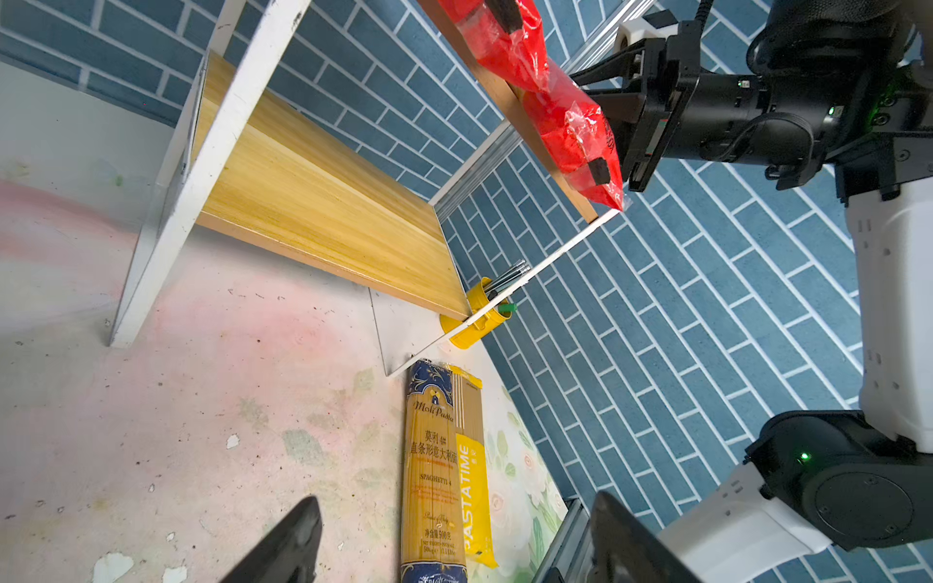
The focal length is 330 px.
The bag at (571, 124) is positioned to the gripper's right.
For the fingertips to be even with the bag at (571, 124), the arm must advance 14.7 cm.
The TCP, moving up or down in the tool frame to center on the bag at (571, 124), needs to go 9.6 cm up.
